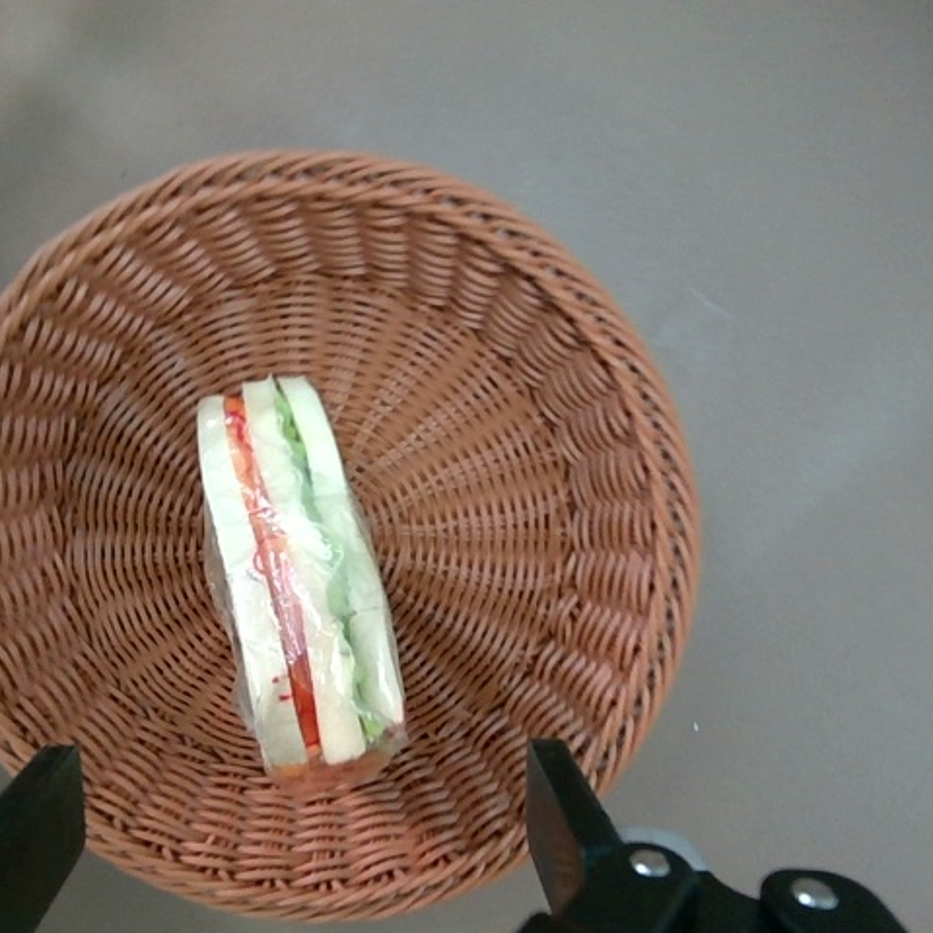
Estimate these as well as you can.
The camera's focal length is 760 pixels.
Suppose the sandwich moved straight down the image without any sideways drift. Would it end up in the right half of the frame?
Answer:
No
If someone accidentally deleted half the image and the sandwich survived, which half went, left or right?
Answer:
Right
